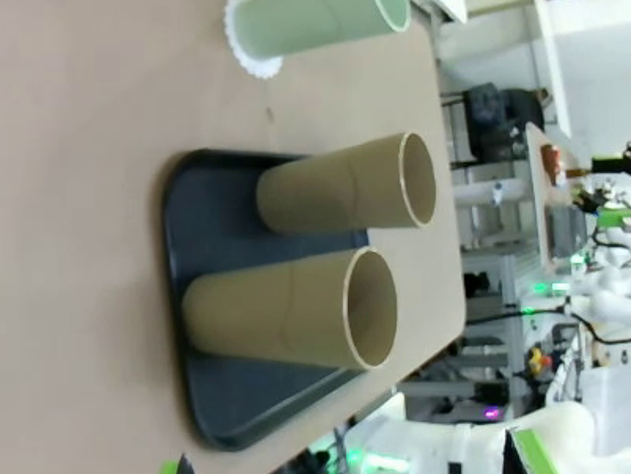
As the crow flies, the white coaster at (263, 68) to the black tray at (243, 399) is 33 centimeters.
